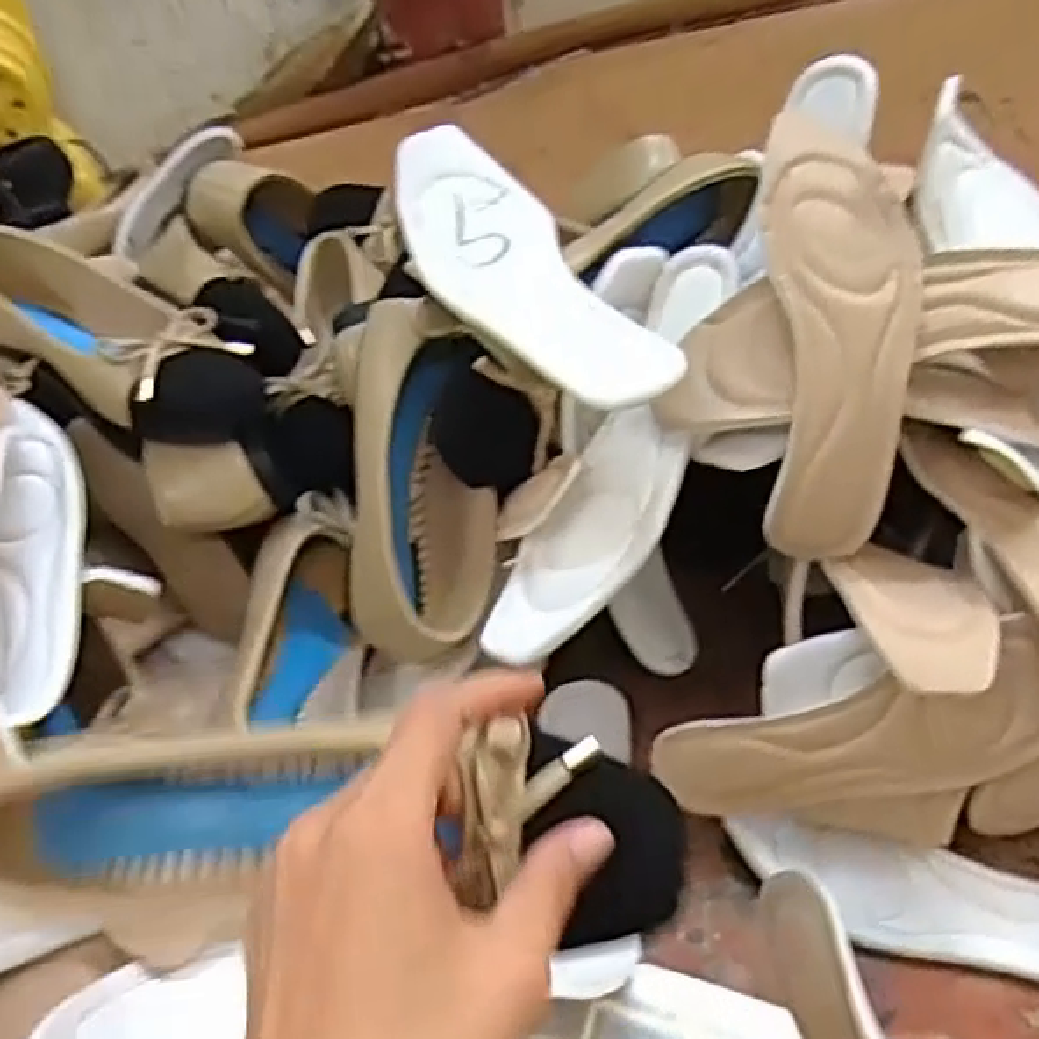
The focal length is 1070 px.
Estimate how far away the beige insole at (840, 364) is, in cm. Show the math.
Edge pixels: (829, 130), (835, 558)
Physical size: about 19.5 cm
Apparent size = sqrt((835 - 829)^2 + (558 - 130)^2) = 428 px
Distance = focal length * physical size / apparent size = 1070 * 19.5 / 428 = 48.8 cm
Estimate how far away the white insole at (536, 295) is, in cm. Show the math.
Edge pixels: (397, 146), (651, 400)
Physical size: about 17.3 cm
Apparent size = sqrt((651 - 397)^2 + (400 - 146)^2) = 359 px
Distance = focal length * physical size / apparent size = 1070 * 17.3 / 359 = 51.6 cm
